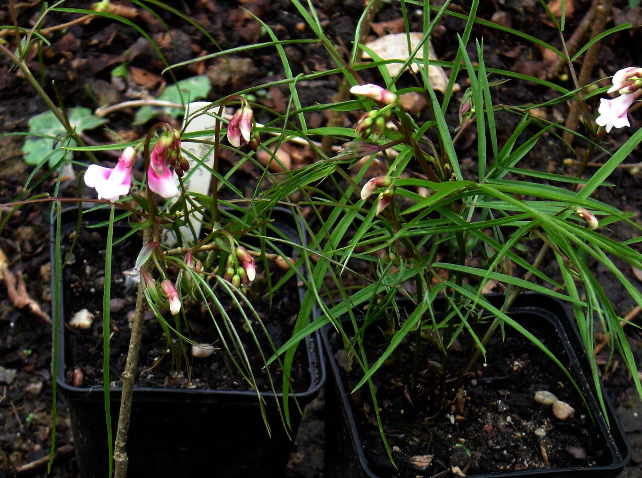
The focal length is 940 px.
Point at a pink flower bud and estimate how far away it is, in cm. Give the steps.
Pixel: (161, 169)
Edge pixels: (160, 137), (162, 197)
Size in pixels = √((162 − 160)² + (197 − 137)²) = 60 px
Real size ≈ 2.0 cm
Distance from the camera = focal length × real size / size in pixels = 940 × 2.0 / 60 = 31.3 cm
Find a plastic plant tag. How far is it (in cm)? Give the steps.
Pixel: (196, 169)
Edge pixels: (187, 243), (203, 101)
Size in pixels = √((203 − 187)² + (243 − 101)²) = 143 px
Real size ≈ 6.7 cm
Distance from the camera = focal length × real size / size in pixels = 940 × 6.7 / 143 = 44.0 cm
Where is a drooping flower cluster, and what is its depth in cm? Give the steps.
Pixel: (155, 171)
Edge pixels: (87, 185), (186, 159)
Size in pixels = √((186 − 87)² + (185 − 159)²) = 102 px
Real size ≈ 3.5 cm
Distance from the camera = focal length × real size / size in pixels = 940 × 3.5 / 102 = 32.3 cm
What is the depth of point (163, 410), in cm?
41.1
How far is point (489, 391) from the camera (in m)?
0.432
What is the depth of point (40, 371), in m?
0.488
